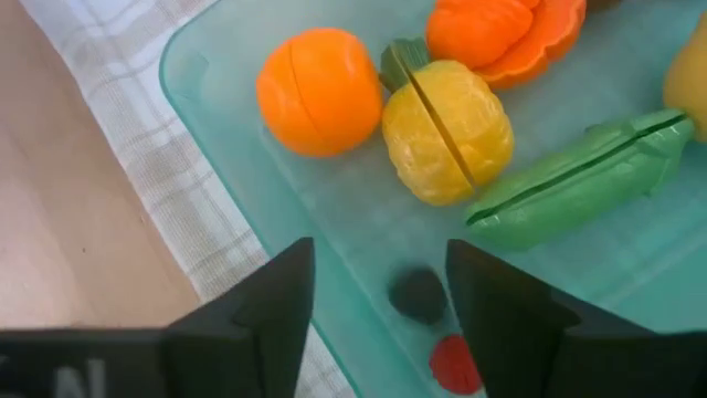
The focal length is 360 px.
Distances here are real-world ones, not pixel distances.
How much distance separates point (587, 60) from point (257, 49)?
0.551 feet

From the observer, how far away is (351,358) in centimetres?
17.3

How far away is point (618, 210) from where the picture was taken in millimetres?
165

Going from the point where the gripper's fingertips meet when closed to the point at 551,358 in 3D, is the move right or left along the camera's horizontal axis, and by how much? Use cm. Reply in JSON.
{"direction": "right", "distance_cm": 2.4}

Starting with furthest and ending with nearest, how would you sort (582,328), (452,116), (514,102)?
(514,102) > (452,116) > (582,328)

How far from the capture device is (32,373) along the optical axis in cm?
3.4

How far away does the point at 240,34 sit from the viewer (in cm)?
19.9

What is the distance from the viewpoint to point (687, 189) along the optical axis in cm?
16.1

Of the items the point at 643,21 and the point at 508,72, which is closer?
the point at 508,72

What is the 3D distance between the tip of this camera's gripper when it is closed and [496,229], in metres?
0.06

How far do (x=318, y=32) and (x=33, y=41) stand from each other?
212mm

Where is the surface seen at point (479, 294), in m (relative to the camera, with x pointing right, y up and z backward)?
(0.031, -0.024, -0.085)

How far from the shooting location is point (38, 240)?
20.9 centimetres

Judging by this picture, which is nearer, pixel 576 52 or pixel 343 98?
pixel 343 98

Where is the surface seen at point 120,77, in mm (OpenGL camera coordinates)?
(-134, 68, -205)

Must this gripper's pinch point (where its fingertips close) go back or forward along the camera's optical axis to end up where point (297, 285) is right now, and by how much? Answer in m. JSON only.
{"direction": "back", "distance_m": 0.031}

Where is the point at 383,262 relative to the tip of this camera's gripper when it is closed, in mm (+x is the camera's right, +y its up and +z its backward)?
(5, -15, -70)

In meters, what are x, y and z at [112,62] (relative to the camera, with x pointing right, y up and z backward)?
(-0.140, 0.077, -0.206)

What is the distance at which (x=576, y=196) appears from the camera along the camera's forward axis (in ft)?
0.47

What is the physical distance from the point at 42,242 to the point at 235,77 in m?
0.15

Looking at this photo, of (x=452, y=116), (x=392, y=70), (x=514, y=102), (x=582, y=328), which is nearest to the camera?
(x=582, y=328)

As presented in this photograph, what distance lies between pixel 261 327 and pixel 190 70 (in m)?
0.19

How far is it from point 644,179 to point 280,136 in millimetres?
148

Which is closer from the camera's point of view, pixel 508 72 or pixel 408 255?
pixel 508 72

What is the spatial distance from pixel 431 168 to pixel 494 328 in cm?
7.0

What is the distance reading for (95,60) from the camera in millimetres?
207

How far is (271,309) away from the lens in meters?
0.06
